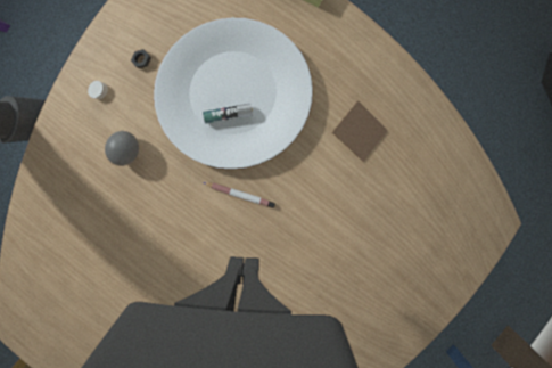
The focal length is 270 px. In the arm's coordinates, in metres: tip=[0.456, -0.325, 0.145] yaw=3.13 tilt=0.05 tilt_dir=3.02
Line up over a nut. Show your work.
Nut: pixel (138, 55)
Spot straight below the gripper: (247, 198)
Gap right in the image ≈ -0.168 m
Gap up in the image ≈ 0.213 m
Image right, in the arm's axes = (cos(yaw), sin(yaw)) = (cos(3.13), sin(3.13)) = (-1.000, 0.012)
Image up, in the arm's axes = (-sin(yaw), cos(yaw)) = (-0.012, -1.000)
Move = gap right × image right + gap up × image up = -0.168 × (-1.000, 0.012) + 0.213 × (-0.012, -1.000) = (0.165, -0.215) m
Target = tip + move = (0.456, -0.325) + (0.165, -0.215) = (0.621, -0.540) m
Length of the move = √(0.165² + (-0.215)²) = 0.271 m
Lined up before moving (within 0.02 m)? 0.271 ≥ 0.02, so no
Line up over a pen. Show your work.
Pen: pixel (240, 195)
Spot straight below the gripper: (247, 198)
Gap right in the image ≈ -0.010 m
Gap up in the image ≈ 0.004 m
Image right, in the arm's axes = (cos(yaw), sin(yaw)) = (cos(3.13), sin(3.13)) = (-1.000, 0.012)
Image up, in the arm's axes = (-sin(yaw), cos(yaw)) = (-0.012, -1.000)
Move = gap right × image right + gap up × image up = -0.010 × (-1.000, 0.012) + 0.004 × (-0.012, -1.000) = (0.010, -0.004) m
Target = tip + move = (0.456, -0.325) + (0.010, -0.004) = (0.466, -0.329) m
Length of the move = √(0.010² + (-0.004)²) = 0.011 m
Lined up before moving (within 0.02 m)? 0.011 < 0.02, so yes
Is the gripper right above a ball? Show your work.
Ball: pixel (122, 148)
Spot straight below the gripper: (247, 198)
Gap right in the image ≈ -0.168 m
Gap up in the image ≈ 0.073 m
Image right, in the arm's axes = (cos(yaw), sin(yaw)) = (cos(3.13), sin(3.13)) = (-1.000, 0.012)
Image up, in the arm's axes = (-sin(yaw), cos(yaw)) = (-0.012, -1.000)
Move = gap right × image right + gap up × image up = -0.168 × (-1.000, 0.012) + 0.073 × (-0.012, -1.000) = (0.167, -0.075) m
Target = tip + move = (0.456, -0.325) + (0.167, -0.075) = (0.623, -0.400) m
Length of the move = √(0.167² + (-0.075)²) = 0.183 m
Lined up (within 0.02 m)? 0.183 ≥ 0.02, so no
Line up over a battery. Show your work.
Battery: pixel (228, 113)
Spot straight below the gripper: (247, 198)
Gap right in the image ≈ -0.029 m
Gap up in the image ≈ 0.117 m
Image right, in the arm's axes = (cos(yaw), sin(yaw)) = (cos(3.13), sin(3.13)) = (-1.000, 0.012)
Image up, in the arm's axes = (-sin(yaw), cos(yaw)) = (-0.012, -1.000)
Move = gap right × image right + gap up × image up = -0.029 × (-1.000, 0.012) + 0.117 × (-0.012, -1.000) = (0.028, -0.117) m
Target = tip + move = (0.456, -0.325) + (0.028, -0.117) = (0.484, -0.442) m
Length of the move = √(0.028² + (-0.117)²) = 0.120 m
Lined up before moving (within 0.02 m)? 0.120 ≥ 0.02, so no
